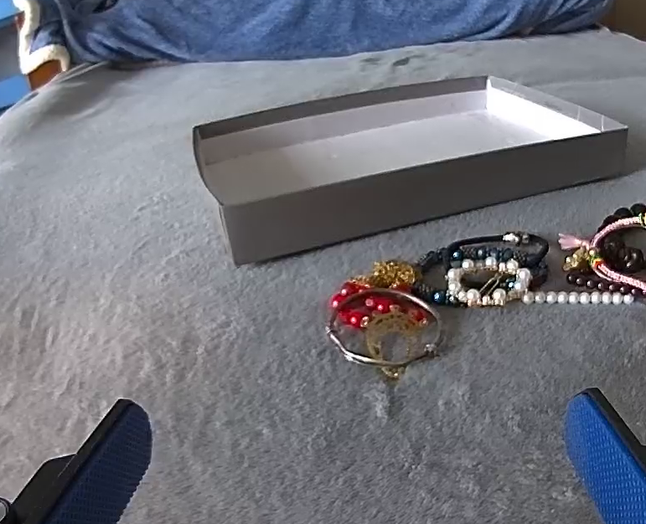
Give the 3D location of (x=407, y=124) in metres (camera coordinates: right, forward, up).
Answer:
(0.077, 0.462, 0.128)

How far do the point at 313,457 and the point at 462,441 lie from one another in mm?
50

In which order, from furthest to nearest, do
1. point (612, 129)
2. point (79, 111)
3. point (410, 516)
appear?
1. point (79, 111)
2. point (612, 129)
3. point (410, 516)

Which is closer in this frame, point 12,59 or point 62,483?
point 62,483

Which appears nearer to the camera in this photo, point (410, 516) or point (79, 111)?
point (410, 516)

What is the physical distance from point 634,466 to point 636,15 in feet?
6.631

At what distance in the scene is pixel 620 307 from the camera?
208 mm

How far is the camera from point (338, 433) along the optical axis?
17.2 cm

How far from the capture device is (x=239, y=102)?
624mm

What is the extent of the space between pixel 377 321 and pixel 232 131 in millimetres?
264

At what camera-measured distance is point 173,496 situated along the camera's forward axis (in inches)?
6.06

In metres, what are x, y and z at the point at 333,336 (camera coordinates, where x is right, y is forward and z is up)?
(0.005, 0.220, -0.032)

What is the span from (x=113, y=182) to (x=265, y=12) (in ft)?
2.448

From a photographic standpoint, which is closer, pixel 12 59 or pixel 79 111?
pixel 79 111

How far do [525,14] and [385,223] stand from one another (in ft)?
3.119

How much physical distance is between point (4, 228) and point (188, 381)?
259 mm

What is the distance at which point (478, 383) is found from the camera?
18.5 cm

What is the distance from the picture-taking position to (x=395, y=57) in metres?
0.854

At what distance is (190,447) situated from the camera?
0.567 ft

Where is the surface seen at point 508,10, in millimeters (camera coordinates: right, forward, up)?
(394, 974, 548)

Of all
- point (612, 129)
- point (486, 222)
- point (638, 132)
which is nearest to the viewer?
point (486, 222)

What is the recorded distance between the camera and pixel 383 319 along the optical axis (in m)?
0.221

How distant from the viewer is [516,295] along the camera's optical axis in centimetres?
21.6
